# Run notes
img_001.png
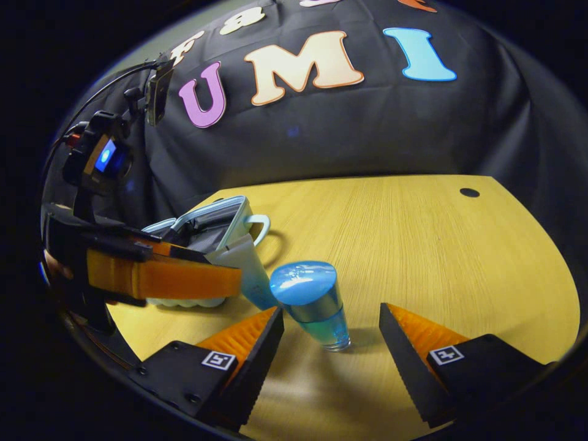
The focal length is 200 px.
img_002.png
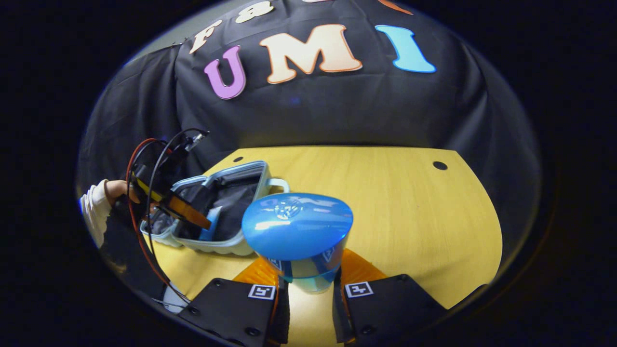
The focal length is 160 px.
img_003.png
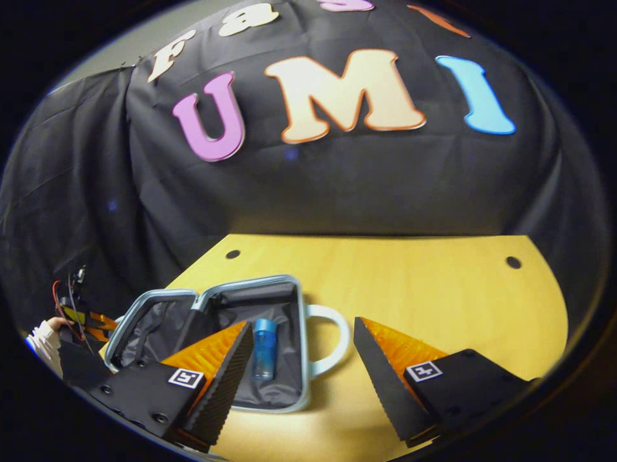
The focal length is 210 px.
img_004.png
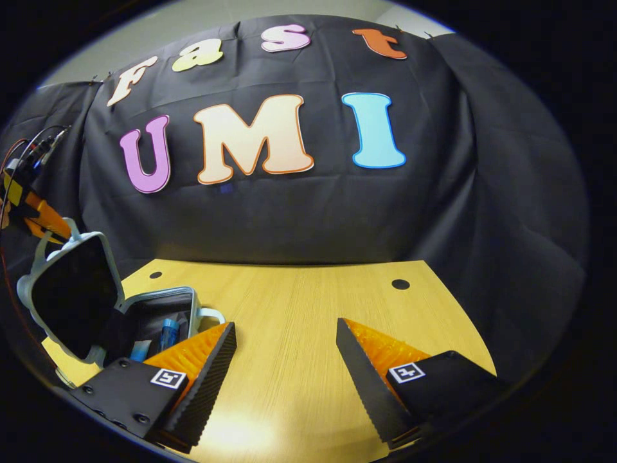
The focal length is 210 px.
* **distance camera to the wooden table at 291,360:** 0.324 m
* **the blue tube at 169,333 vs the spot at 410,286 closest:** the blue tube at 169,333
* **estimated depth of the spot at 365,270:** 0.633 m
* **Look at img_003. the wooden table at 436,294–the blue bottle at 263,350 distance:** 0.369 m
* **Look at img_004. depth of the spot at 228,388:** 0.243 m
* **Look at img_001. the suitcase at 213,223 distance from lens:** 0.509 m
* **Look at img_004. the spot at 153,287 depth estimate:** 0.536 m
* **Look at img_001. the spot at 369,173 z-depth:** 0.565 m
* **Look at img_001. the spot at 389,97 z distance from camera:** 0.394 m
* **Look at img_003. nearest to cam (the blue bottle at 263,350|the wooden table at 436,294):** the blue bottle
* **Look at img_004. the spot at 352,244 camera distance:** 0.654 m
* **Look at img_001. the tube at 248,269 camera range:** 0.209 m
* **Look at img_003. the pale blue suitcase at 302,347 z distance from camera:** 0.266 m
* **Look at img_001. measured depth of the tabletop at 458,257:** 0.215 m
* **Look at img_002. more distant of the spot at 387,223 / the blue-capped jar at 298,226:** the spot at 387,223
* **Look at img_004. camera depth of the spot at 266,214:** 0.626 m
